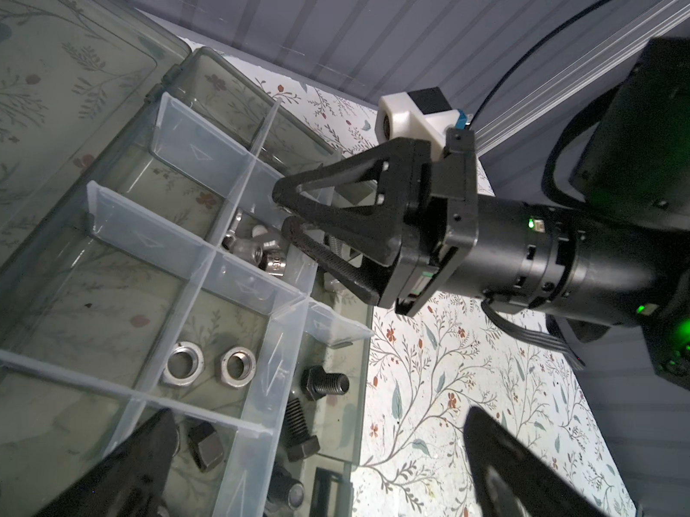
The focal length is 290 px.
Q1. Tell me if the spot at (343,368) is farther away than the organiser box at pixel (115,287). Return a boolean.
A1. True

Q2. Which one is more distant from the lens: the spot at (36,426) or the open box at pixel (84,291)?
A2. open box at pixel (84,291)

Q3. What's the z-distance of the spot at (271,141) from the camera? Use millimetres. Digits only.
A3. 269

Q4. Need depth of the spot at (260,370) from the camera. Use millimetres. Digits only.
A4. 192

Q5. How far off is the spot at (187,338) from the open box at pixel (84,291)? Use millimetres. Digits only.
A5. 63

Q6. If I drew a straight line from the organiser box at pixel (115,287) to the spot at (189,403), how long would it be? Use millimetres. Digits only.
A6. 80

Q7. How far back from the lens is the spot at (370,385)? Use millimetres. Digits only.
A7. 270

